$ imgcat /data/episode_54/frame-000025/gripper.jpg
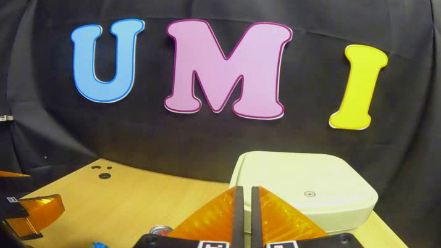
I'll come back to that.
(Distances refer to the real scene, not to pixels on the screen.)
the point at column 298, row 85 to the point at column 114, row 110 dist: 61.8 centimeters
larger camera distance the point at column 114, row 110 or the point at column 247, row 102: the point at column 114, row 110
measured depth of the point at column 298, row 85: 50.5 centimeters
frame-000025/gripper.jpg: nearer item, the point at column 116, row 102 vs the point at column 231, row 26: the point at column 231, row 26
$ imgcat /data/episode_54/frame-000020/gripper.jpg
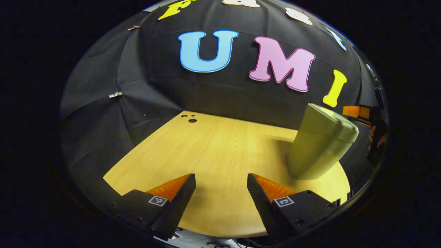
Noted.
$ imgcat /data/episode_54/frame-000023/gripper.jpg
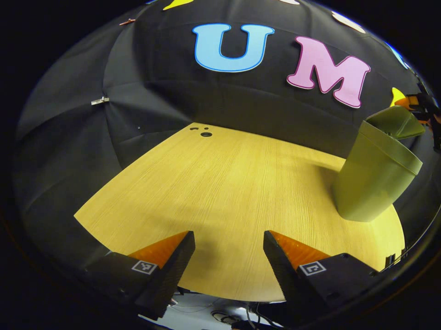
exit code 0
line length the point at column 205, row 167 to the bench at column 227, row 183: 10.2 centimeters
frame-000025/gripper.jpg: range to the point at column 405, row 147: 50.8 centimeters
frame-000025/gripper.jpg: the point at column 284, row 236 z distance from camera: 8.3 centimeters
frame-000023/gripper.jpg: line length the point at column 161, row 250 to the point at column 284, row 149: 64.1 centimeters
